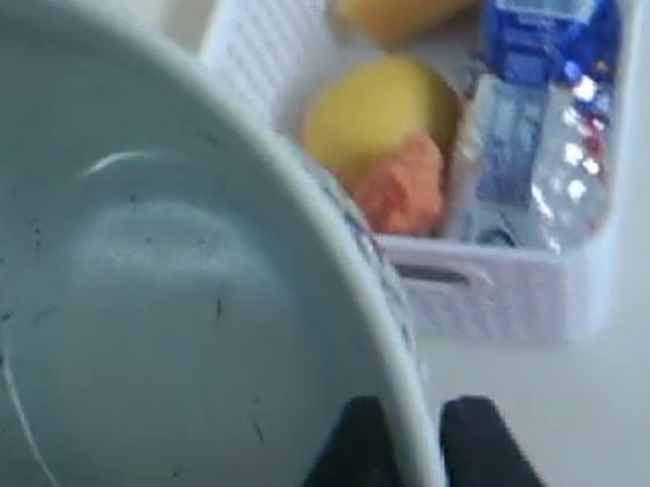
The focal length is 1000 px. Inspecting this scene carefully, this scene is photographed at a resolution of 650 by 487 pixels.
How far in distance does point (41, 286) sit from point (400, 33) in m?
0.30

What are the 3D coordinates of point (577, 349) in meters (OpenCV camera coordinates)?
(0.089, 0.037, 0.350)

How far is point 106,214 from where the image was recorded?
0.475ft

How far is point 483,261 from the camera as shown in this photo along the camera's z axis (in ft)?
0.94

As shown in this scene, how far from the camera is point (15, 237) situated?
149 millimetres

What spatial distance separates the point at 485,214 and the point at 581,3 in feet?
0.25

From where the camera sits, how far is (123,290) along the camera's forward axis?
146 mm

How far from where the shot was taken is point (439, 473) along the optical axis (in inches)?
3.80

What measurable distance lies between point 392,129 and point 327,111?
0.03 m

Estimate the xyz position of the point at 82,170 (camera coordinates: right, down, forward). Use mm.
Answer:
(-33, -10, 142)

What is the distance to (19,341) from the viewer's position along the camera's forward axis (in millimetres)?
153

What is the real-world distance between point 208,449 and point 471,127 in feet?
0.69

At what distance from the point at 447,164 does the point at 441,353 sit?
0.07m

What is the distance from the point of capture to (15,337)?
15.3 cm

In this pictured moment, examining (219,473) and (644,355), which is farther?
(644,355)

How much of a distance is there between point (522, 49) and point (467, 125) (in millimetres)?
31

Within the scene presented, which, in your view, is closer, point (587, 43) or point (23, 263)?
point (23, 263)

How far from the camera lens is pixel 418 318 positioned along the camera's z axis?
0.36 meters

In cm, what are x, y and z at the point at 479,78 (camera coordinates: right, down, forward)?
(5.2, -5.6, 33.4)

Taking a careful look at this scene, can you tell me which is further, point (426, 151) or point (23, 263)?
point (426, 151)

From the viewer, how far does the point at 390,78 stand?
1.183 ft
